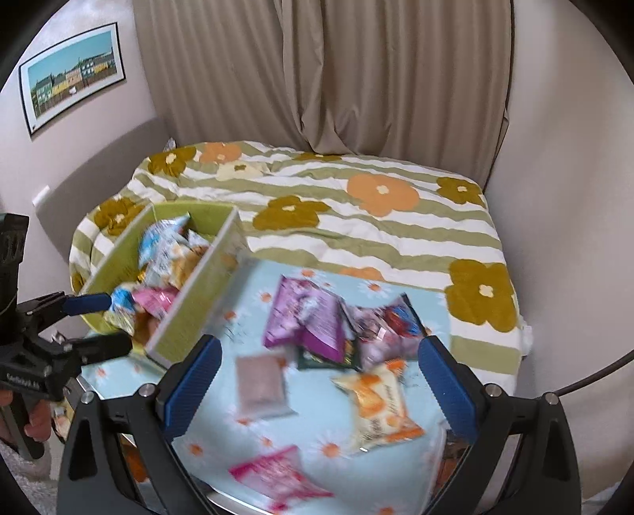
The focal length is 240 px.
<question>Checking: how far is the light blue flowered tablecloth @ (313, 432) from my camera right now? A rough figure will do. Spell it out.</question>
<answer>Eleven inches.</answer>
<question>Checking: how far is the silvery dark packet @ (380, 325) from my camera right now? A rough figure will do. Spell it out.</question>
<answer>Twelve inches.</answer>
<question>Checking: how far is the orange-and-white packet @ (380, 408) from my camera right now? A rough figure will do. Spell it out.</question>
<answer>Ten inches.</answer>
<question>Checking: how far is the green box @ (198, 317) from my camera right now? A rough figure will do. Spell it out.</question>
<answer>Thirteen inches.</answer>
